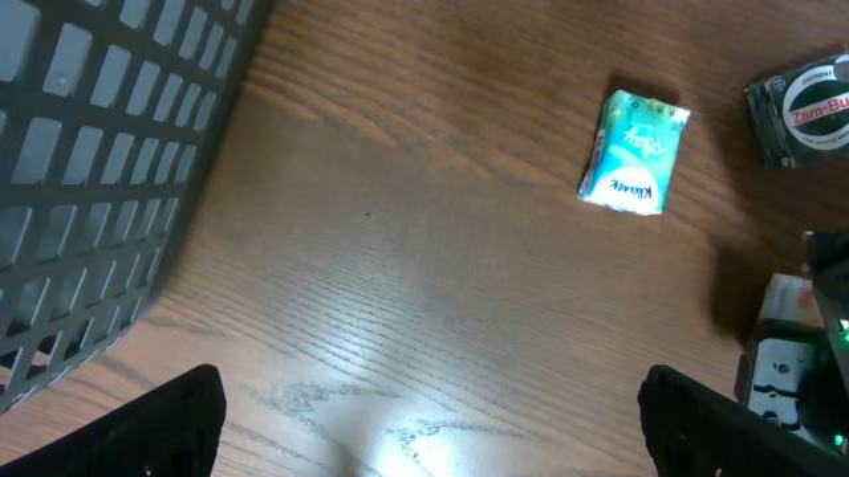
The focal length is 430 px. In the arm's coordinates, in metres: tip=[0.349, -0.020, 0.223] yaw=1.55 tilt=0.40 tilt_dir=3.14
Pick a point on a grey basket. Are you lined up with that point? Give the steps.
Grey basket: pixel (122, 68)
Where the gripper would land: (430, 266)
Gap right in the image ≈ -0.131 m
Gap up in the image ≈ 0.100 m
Image right, in the arm's axes = (cos(yaw), sin(yaw)) = (cos(1.55), sin(1.55)) = (0.021, 1.000)
Image up, in the arm's axes = (-sin(yaw), cos(yaw)) = (-1.000, 0.021)
Move = gap right × image right + gap up × image up = -0.131 × (0.021, 1.000) + 0.100 × (-1.000, 0.021) = (-0.103, -0.129) m
Target = tip + move = (0.349, -0.020) + (-0.103, -0.129) = (0.246, -0.149) m
Length of the move = √((-0.103)² + (-0.129)²) = 0.165 m
Lined up (within 0.02 m)? 0.165 ≥ 0.02, so no
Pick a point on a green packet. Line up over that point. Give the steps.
Green packet: pixel (797, 100)
Where the gripper would land: (430, 266)
Gap right in the image ≈ 0.246 m
Gap up in the image ≈ 0.117 m
Image right, in the arm's axes = (cos(yaw), sin(yaw)) = (cos(1.55), sin(1.55)) = (0.021, 1.000)
Image up, in the arm's axes = (-sin(yaw), cos(yaw)) = (-1.000, 0.021)
Move = gap right × image right + gap up × image up = 0.246 × (0.021, 1.000) + 0.117 × (-1.000, 0.021) = (-0.112, 0.248) m
Target = tip + move = (0.349, -0.020) + (-0.112, 0.248) = (0.237, 0.228) m
Length of the move = √((-0.112)² + 0.248²) = 0.272 m
Already lined up (within 0.02 m)? 0.272 ≥ 0.02, so no
